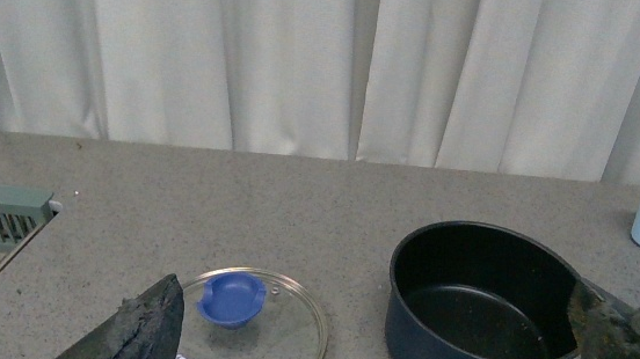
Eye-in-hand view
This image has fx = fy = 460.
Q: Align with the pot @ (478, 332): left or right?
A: right
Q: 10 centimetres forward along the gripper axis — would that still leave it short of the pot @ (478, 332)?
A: yes
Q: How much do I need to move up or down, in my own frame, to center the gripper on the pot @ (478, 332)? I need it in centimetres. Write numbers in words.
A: down twenty-six centimetres
